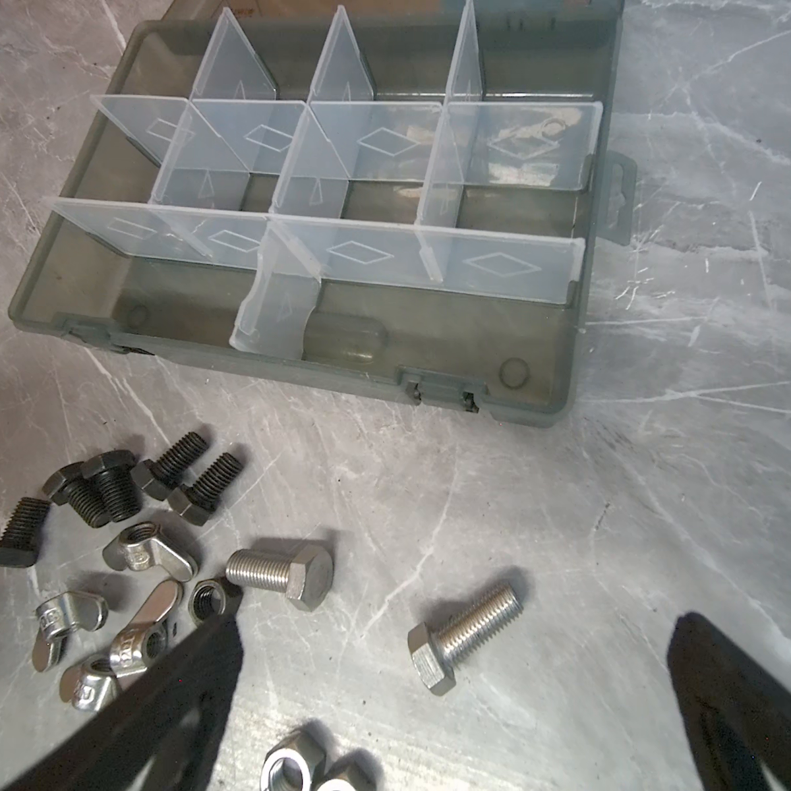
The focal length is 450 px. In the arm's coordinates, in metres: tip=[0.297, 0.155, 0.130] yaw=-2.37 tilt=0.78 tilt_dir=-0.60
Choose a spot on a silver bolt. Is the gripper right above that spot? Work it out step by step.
Silver bolt: at (465, 633)
Going straight down, the gripper lands at: (500, 577)
Gap right in the image ≈ -0.014 m
Gap up in the image ≈ -0.020 m
Image right, in the arm's axes = (cos(yaw), sin(yaw)) = (cos(-2.37), sin(-2.37)) = (-0.717, -0.697)
Image up, in the arm's axes = (-sin(yaw), cos(yaw)) = (0.697, -0.717)
Move = gap right × image right + gap up × image up = -0.014 × (-0.717, -0.697) + (-0.020) × (0.697, -0.717) = (-0.004, 0.024) m
New position = tip + move = (0.297, 0.155) + (-0.004, 0.024) = (0.293, 0.179) m
Length of the move = √((-0.004)² + 0.024²) = 0.024 m
Lined up (within 0.02 m)? 0.024 ≥ 0.02, so no
